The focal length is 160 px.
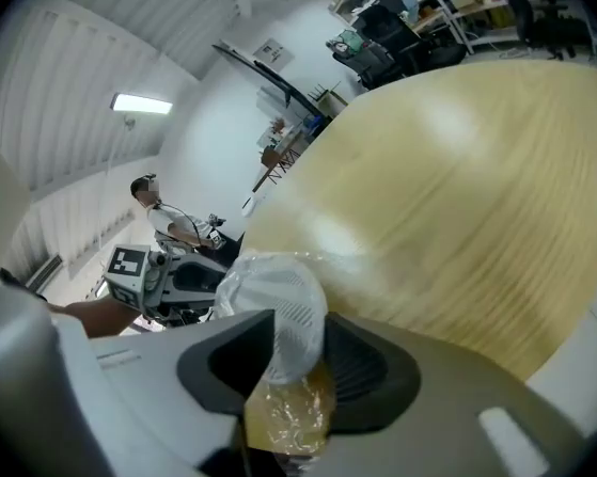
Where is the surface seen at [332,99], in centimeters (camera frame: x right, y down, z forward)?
(57.6, -238.6, 220.6)

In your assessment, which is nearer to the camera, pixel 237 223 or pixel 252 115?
pixel 252 115

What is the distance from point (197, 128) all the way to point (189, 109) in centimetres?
41.6

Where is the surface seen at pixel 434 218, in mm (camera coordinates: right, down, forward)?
(89, -13, 86)

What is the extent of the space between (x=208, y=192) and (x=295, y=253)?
11.500 ft

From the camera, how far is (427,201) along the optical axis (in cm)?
9.5

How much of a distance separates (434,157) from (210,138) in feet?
11.396

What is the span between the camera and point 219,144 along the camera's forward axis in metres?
2.590

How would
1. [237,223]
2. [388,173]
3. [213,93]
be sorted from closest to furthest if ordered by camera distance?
[388,173]
[213,93]
[237,223]

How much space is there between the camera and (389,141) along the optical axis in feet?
0.543

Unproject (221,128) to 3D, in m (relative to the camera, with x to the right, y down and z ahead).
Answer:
(-1.421, -2.003, 2.444)

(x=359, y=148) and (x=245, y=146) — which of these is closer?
(x=359, y=148)

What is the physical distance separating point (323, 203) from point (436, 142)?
0.150 metres

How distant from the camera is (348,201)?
173 millimetres

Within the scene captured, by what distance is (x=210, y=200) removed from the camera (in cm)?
311.0

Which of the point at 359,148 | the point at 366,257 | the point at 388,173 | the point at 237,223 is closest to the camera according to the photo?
the point at 366,257

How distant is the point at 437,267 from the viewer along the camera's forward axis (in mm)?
73

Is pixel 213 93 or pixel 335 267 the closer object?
pixel 335 267

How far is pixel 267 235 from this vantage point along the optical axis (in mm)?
339

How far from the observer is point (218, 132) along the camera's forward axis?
2474 millimetres

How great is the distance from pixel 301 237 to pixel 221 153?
3.287 m

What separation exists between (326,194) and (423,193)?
0.455 ft

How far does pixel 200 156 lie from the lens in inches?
103.88
